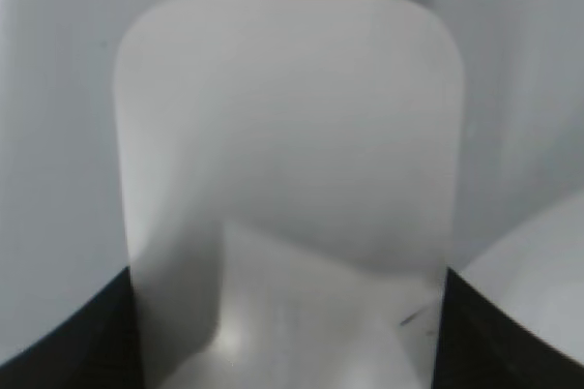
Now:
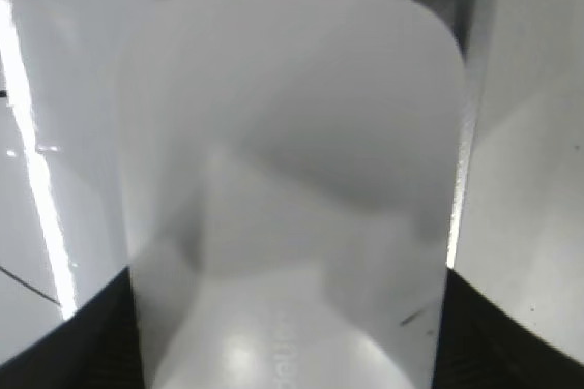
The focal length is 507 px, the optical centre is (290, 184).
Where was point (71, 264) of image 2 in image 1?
out of view
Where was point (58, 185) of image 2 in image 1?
out of view
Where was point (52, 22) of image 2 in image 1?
out of view
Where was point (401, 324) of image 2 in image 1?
moved
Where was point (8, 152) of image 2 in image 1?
out of view
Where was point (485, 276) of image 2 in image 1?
out of view
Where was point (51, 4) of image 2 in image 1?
out of view
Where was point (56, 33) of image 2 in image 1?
out of view
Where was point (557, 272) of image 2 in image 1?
out of view
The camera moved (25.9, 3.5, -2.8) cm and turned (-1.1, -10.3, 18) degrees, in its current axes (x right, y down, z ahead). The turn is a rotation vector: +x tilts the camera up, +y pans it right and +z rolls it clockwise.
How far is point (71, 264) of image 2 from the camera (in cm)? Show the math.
In image 1: out of view, so can't triangulate
Estimated depth ~ 16.0 cm
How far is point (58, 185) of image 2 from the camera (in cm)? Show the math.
In image 1: out of view, so can't triangulate
Estimated depth ~ 14.8 cm
